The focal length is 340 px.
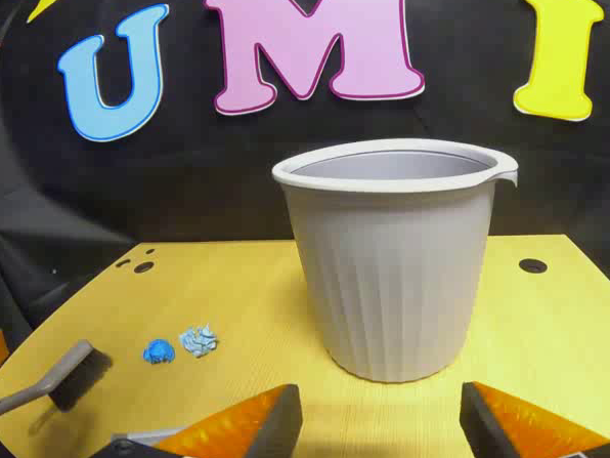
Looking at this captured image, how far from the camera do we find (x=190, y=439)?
91 mm

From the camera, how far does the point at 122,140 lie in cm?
69.7

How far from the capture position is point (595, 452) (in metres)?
0.045

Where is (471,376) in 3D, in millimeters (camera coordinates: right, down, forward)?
(197, 199, 333)

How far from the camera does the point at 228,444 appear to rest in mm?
89

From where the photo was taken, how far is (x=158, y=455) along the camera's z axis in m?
0.069

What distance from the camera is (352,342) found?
0.333 meters

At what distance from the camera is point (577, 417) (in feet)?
0.728

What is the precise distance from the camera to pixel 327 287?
315 mm

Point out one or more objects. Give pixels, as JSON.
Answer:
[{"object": "table", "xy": [587, 333]}]
